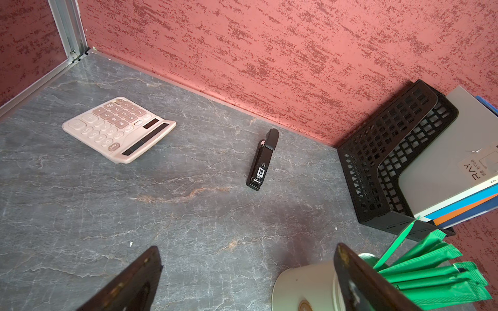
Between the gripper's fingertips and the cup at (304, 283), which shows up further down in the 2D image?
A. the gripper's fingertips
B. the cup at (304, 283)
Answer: B
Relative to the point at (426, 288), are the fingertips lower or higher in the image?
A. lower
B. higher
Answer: B
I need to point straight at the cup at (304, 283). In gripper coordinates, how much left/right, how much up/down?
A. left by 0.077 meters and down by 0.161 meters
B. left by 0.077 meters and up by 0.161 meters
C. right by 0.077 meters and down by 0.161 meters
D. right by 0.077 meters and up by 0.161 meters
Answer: C
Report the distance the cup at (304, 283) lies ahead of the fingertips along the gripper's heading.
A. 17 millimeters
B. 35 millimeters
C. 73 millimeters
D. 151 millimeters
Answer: C
